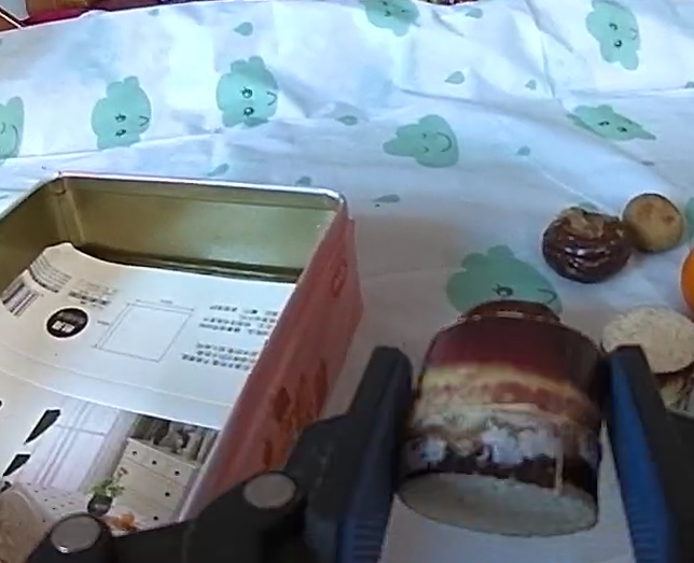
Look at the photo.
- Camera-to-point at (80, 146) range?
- 422 millimetres
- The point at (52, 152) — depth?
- 419 millimetres
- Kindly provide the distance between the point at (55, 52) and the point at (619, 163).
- 405 millimetres
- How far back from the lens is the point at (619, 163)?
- 332 millimetres
